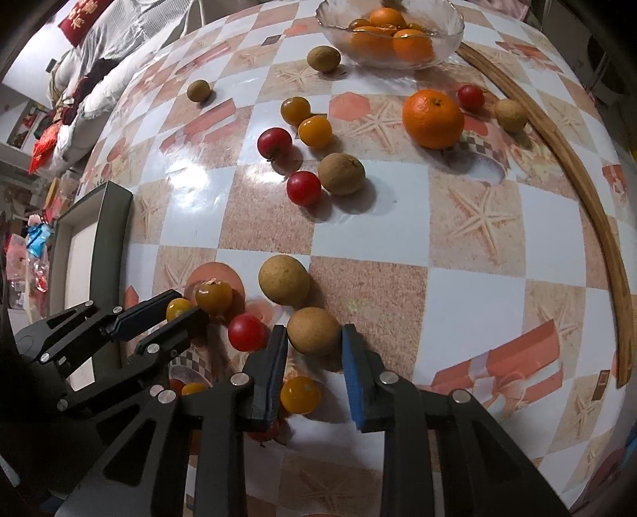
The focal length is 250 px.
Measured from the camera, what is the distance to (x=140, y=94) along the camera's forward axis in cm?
25.1

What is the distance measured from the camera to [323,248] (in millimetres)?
137

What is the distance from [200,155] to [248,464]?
0.245m

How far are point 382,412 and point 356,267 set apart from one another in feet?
0.263

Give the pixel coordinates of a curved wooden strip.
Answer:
[597,215]

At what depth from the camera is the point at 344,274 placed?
13.2 centimetres

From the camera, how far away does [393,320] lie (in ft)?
0.400

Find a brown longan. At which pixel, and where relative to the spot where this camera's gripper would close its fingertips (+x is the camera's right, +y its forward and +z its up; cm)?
(313, 331), offset (-0.1, -2.4, 1.0)

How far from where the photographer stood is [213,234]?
0.158 metres

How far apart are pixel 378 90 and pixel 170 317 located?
0.215 m

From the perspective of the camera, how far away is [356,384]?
0.076 metres

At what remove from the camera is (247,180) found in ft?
0.514

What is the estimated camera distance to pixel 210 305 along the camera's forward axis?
0.133 metres

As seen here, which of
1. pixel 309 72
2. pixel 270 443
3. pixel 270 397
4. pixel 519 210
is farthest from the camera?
pixel 309 72

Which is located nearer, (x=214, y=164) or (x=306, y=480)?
(x=306, y=480)

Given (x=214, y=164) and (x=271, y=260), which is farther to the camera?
(x=214, y=164)

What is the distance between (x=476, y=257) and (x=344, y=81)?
16.1 cm

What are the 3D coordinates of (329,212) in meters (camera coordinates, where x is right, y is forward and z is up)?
(0.009, 0.139, 0.034)

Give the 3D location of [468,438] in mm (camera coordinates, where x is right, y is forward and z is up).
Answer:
(43, 46, -46)
